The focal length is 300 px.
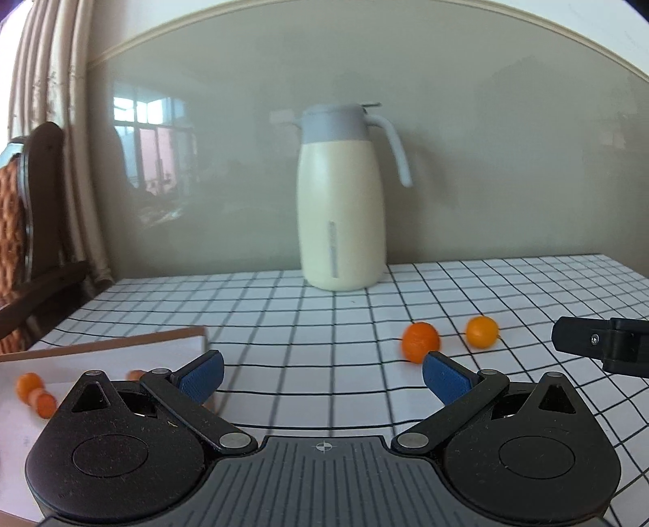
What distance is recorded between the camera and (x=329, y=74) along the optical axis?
0.459 meters

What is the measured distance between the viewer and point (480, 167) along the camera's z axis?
0.500m

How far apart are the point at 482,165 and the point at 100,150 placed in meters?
0.825

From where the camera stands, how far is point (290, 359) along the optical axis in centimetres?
30.3

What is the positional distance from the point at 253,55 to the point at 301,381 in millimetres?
560

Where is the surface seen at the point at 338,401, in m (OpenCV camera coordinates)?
(0.011, 0.103, 0.243)

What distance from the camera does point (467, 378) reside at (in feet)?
0.317

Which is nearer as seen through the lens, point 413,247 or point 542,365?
point 542,365

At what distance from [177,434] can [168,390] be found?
2.4 centimetres

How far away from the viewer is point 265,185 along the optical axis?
535 mm

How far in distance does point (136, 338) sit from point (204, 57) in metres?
0.536

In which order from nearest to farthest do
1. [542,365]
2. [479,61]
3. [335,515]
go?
[335,515] < [542,365] < [479,61]

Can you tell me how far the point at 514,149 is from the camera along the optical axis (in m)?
0.480

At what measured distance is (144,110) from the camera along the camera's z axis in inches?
19.05

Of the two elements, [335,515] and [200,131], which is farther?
[200,131]

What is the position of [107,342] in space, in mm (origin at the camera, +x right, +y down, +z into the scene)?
(-226, 66, 252)

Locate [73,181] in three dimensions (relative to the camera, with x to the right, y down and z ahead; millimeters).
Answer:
(-572, -224, 485)

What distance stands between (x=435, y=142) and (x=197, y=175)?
45.8 centimetres

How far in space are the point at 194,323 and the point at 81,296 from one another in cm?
41.6

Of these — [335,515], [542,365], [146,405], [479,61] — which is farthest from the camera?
[479,61]

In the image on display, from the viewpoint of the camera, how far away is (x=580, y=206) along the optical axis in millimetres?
501

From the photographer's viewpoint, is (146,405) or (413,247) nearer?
(146,405)

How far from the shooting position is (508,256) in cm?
55.6
